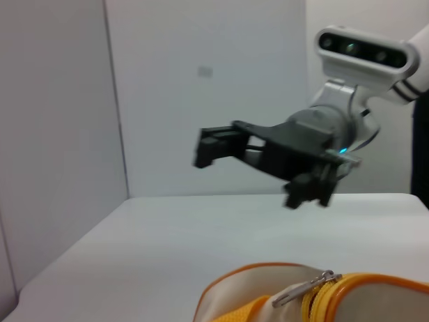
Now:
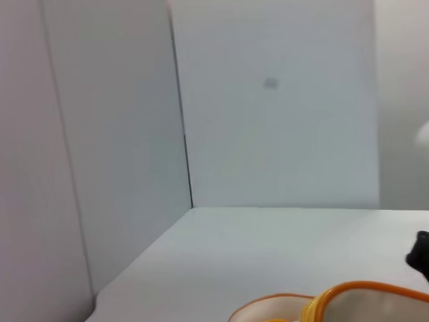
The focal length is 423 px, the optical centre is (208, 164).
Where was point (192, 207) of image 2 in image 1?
[128, 197]
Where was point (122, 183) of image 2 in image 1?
[47, 174]
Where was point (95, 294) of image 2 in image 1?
[18, 290]
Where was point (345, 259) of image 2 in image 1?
[274, 243]
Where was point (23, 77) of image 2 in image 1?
out of view
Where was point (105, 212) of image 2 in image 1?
[28, 204]
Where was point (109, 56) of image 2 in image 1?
[30, 39]
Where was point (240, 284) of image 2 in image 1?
[171, 272]
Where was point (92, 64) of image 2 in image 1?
[10, 48]
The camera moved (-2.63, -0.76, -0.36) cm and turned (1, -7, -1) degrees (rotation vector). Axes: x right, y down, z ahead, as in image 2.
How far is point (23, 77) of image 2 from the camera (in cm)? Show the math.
In image 1: out of view, so can't triangulate
Estimated depth ≈ 48.9 cm
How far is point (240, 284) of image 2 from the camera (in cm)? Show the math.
In image 1: (171, 272)
Lens distortion: small
With the camera's turn undone = (171, 272) rotated by (-1, 7, 1) degrees = (221, 279)
Disparity in x = 221 - 240 = -19 px
Pixels from centre = 221 - 208 = 13 px
Depth = (focal length × move right - pixels from centre × move ahead) / disparity = (423 × (-2.63) - 13 × (-0.36)) / (-19) = (-1112.49 - (-4.68)) / (-19) = -1107.81 / (-19) = 58.3 cm
